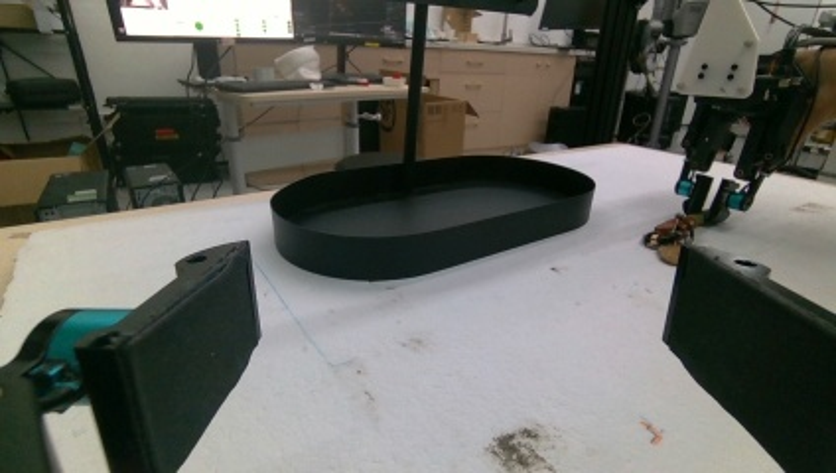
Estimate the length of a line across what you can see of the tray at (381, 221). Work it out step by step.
Real span ≈ 25.6 cm
Edge pixels: (274, 236), (589, 198)
Span in pixels = √((589 - 274)² + (236 - 198)²) = 317 px
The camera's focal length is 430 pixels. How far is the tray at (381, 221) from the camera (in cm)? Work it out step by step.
Depth = focal length × real span / span in pixels = 430 × 25.6 / 317 = 34.7 cm
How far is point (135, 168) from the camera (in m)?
1.638
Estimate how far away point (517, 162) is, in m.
0.473
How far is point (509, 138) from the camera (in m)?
3.086
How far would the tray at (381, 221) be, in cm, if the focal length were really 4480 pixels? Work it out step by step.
Depth = focal length × real span / span in pixels = 4480 × 25.6 / 317 = 361.8 cm
